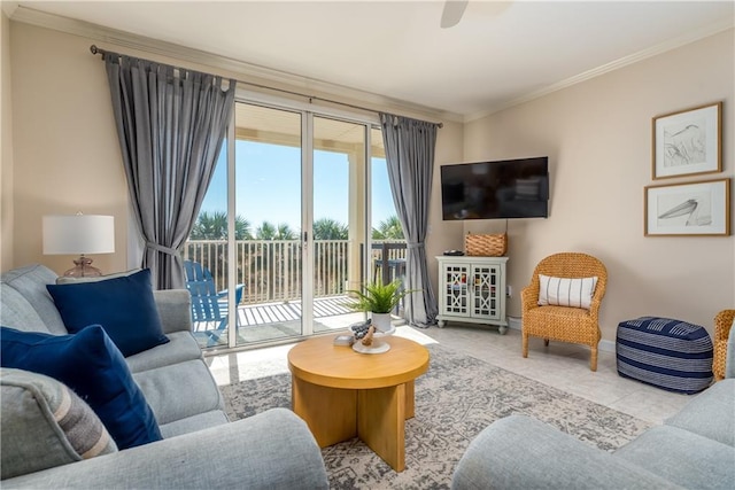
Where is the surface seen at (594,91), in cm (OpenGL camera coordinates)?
(215, 146, -331)

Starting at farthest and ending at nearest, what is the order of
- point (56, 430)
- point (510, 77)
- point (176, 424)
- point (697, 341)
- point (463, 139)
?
point (463, 139) > point (510, 77) > point (697, 341) > point (176, 424) > point (56, 430)

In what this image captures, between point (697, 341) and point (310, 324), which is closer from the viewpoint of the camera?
point (697, 341)

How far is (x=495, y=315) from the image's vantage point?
150 inches

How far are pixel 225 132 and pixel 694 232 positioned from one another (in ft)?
12.8

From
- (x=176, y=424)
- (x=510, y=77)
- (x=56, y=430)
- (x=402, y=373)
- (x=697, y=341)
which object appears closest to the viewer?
(x=56, y=430)

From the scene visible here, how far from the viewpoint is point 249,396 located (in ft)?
7.50

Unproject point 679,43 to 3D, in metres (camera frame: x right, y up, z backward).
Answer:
(2.45, 1.59, -2.74)

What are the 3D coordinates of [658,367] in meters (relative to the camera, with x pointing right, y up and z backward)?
(1.98, -0.83, -2.37)

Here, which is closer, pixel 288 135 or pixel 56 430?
pixel 56 430

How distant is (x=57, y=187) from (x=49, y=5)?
47.9 inches

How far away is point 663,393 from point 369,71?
3.44 metres

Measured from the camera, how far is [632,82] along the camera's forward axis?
3.05 metres

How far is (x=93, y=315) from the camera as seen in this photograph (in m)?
1.67

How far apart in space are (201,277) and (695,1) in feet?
13.8

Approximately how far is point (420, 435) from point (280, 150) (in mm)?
2820

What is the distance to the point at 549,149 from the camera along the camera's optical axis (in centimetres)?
370

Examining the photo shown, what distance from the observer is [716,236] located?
2.58 m

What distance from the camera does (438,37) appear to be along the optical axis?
8.95 feet

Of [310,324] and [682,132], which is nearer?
[682,132]

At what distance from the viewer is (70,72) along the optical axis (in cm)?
258

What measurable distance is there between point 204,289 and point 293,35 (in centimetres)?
228

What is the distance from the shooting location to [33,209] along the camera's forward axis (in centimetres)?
248
